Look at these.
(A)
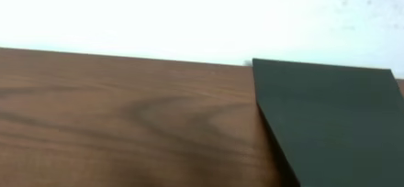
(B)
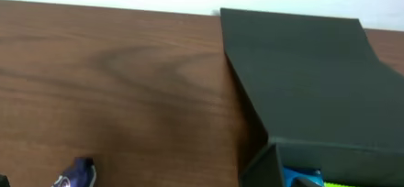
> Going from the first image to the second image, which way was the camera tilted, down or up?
Down.
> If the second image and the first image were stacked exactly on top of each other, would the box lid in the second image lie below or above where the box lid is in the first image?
Above.
